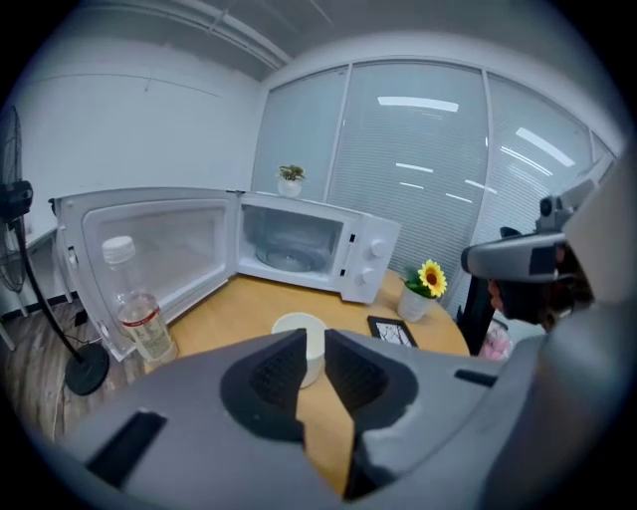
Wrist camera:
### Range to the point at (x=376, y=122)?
~85.6 cm.

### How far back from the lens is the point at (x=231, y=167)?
~147.7 cm.

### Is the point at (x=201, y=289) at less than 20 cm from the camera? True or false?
False.

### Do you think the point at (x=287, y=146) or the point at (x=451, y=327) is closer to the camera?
The point at (x=451, y=327).

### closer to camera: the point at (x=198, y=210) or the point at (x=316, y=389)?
The point at (x=316, y=389).

